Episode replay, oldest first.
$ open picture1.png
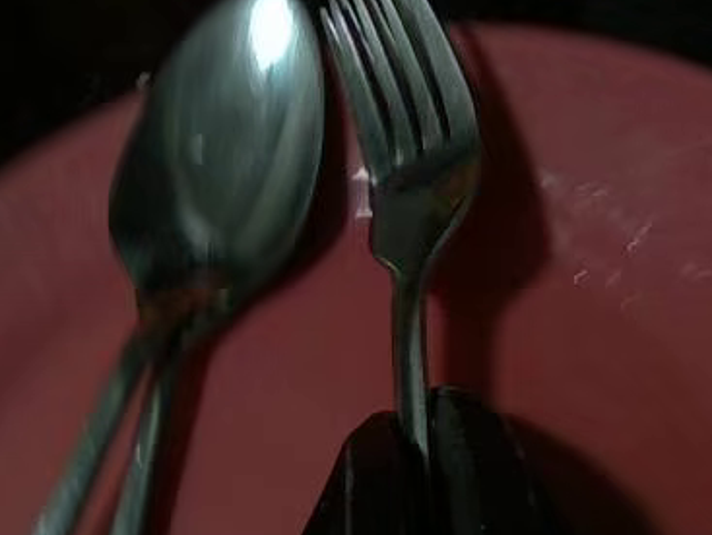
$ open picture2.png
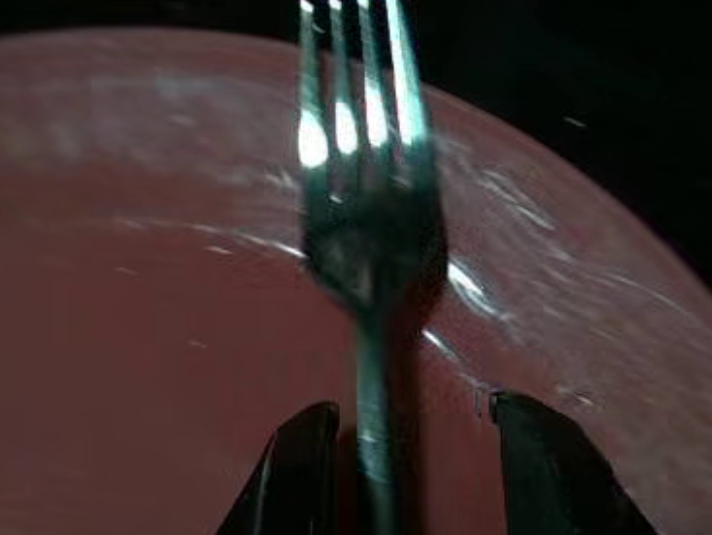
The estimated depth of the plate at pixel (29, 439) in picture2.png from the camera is 112 mm.
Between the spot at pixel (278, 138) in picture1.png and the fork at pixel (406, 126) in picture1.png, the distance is 25 mm.
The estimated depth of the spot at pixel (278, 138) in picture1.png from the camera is 141 mm.
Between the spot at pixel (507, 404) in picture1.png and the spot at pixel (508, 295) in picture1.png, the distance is 20 mm.
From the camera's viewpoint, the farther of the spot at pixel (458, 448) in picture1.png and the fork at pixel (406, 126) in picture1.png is the fork at pixel (406, 126) in picture1.png.
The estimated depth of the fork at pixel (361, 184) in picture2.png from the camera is 125 mm.
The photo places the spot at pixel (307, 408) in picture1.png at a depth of 125 mm.
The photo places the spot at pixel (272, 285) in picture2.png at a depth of 131 mm.
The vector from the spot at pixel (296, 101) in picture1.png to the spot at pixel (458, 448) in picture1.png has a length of 78 mm.
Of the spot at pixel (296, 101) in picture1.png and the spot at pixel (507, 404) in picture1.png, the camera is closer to the spot at pixel (507, 404) in picture1.png.
